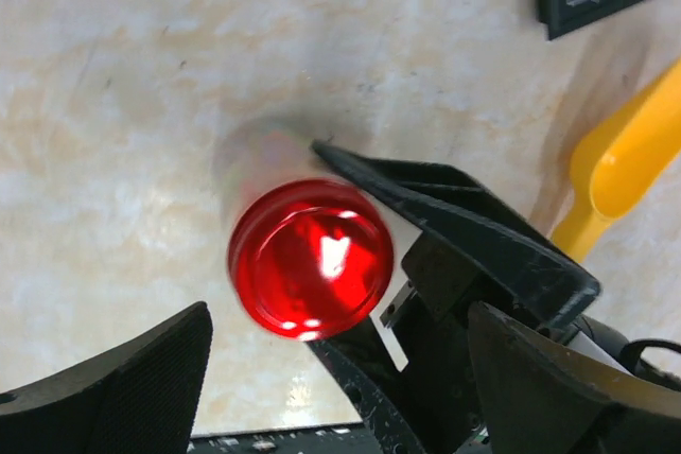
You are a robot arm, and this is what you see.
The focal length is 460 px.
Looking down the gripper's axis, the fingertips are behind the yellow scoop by 16.9 cm.
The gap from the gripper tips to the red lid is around 2.8 cm.
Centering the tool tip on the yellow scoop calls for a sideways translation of 19.2 cm to the right.
